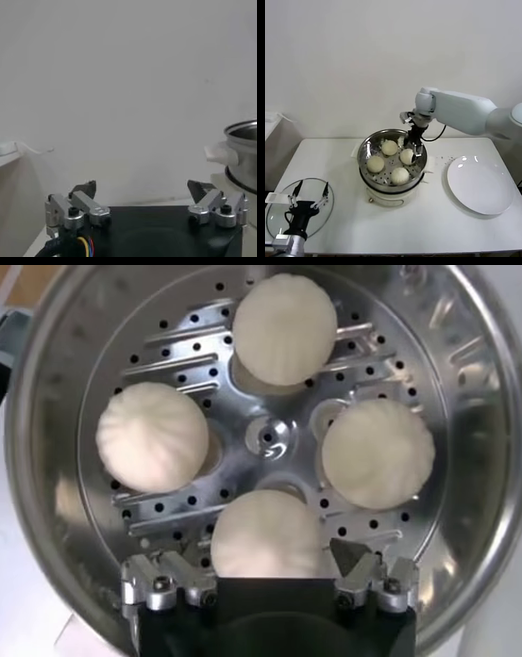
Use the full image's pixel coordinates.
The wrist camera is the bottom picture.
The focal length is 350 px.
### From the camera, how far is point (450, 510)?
25.3 centimeters

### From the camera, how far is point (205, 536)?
25.5 centimeters

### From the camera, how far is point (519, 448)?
19.9 centimeters

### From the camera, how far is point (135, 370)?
26.6 centimeters

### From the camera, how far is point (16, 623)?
36.9 centimeters

